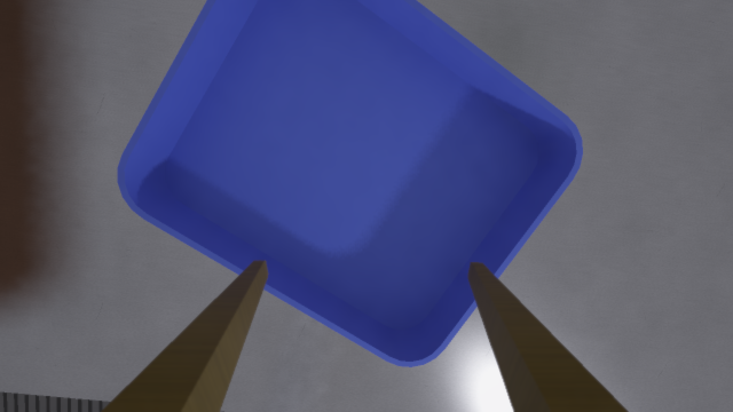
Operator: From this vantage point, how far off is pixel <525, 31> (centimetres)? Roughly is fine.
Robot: Approximately 29 centimetres
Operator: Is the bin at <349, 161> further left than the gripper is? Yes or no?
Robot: Yes
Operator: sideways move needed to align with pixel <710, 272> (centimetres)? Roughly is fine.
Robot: Right 38 centimetres
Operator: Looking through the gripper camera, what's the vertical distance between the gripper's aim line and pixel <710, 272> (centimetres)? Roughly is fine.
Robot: Down 14 centimetres
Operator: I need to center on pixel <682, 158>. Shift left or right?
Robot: Right
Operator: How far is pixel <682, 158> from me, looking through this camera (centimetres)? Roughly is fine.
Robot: Approximately 32 centimetres
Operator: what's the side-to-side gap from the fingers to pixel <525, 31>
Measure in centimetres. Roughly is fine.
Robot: Right 15 centimetres
